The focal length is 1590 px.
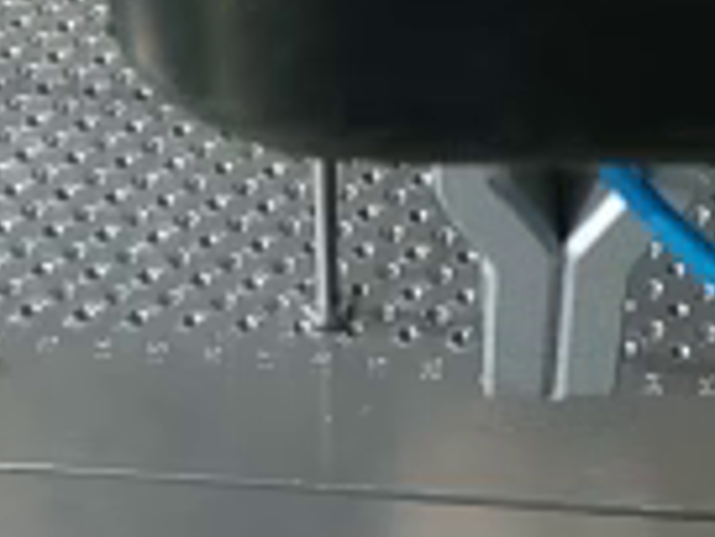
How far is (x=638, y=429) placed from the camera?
1.831 feet

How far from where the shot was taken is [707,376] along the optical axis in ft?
1.879

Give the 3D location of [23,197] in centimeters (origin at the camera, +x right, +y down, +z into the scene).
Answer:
(-13.1, -2.8, 63.6)

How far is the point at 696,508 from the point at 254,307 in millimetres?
177

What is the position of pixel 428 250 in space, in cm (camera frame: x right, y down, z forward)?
(2.7, -0.7, 61.6)

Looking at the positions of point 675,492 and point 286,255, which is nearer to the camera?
point 675,492

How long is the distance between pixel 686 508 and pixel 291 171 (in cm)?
21.2

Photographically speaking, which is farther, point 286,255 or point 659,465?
point 286,255

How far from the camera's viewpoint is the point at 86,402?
569 mm

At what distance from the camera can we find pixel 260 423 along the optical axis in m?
0.563

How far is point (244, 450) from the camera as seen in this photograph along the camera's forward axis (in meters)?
0.555

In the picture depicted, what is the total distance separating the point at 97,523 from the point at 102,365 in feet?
0.218

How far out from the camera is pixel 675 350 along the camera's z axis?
58.2 cm

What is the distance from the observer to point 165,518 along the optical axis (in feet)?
1.761

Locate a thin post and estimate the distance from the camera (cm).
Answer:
(323, 244), 57.3 cm

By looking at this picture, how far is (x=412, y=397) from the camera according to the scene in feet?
1.867

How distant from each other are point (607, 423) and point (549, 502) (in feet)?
0.132
